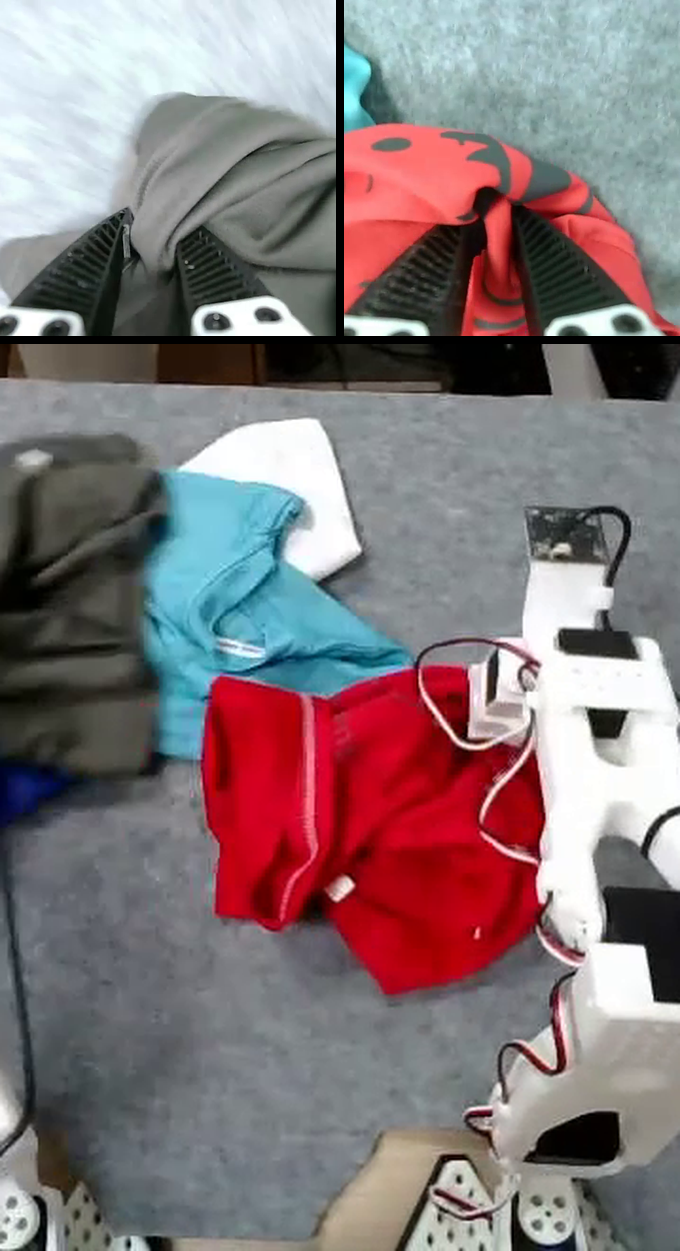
Operator: How far is the surface at x=417, y=248 from where the picture was taken in mm? Digits only.
Robot: 103
Operator: What depth does the camera see the surface at x=656, y=71 at in mm? Digits only.
Robot: 132
Operator: So how far away from us is the surface at x=477, y=85 in this picture in mm? Digits only.
Robot: 140
